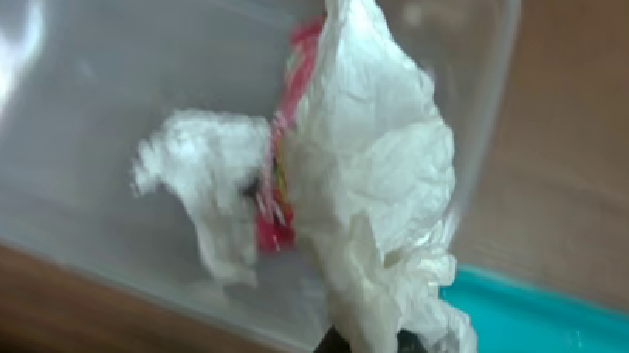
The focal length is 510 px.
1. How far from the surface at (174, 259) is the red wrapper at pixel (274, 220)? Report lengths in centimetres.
Close to 7.0 centimetres.
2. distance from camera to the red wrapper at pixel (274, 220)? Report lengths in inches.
The camera is 10.4 inches from the red wrapper at pixel (274, 220).
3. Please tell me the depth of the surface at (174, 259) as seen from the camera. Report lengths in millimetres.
The camera is 295 millimetres from the surface at (174, 259).
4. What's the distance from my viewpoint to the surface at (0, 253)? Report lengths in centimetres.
Around 30.3 centimetres.
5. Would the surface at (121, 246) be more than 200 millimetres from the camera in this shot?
yes
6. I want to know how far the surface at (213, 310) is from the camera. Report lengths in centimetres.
It's about 28.9 centimetres away.
